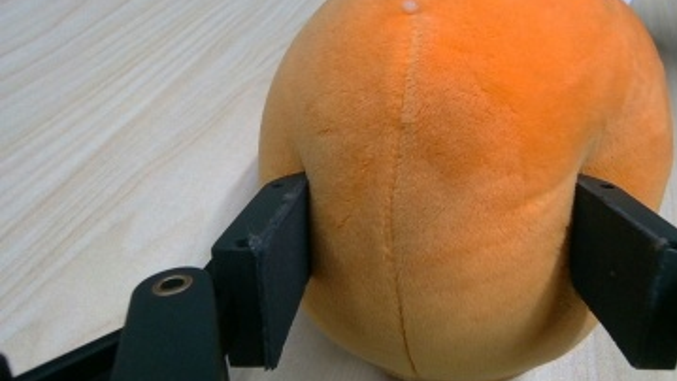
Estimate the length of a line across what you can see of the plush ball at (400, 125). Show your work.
Real span ≈ 7.2 cm
Edges: (281, 61), (568, 216)
Span in pixels = sqrt((568 - 281)^2 + (216 - 61)^2) = 326 px
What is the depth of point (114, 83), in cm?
19.2
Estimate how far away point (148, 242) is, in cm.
14.5
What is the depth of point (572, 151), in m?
0.080
